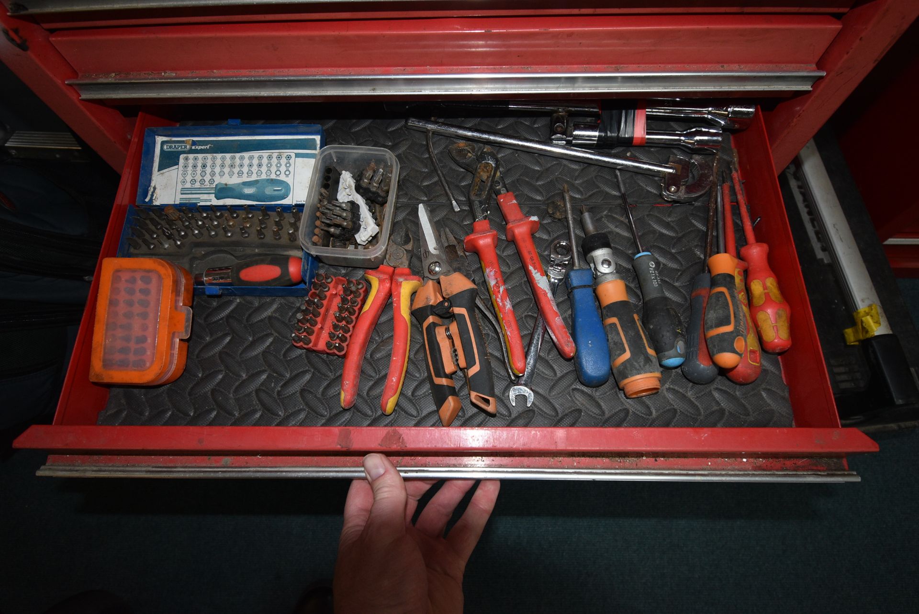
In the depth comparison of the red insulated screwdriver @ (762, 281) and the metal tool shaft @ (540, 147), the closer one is the red insulated screwdriver.
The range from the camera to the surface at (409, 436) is 15.5 inches.
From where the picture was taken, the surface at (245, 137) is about 20.6 inches away.
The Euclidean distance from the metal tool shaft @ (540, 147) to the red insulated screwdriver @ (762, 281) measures 8.7 inches.
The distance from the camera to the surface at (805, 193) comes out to 24.2 inches.
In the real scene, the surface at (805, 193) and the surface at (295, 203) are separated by 21.1 inches, point to point.
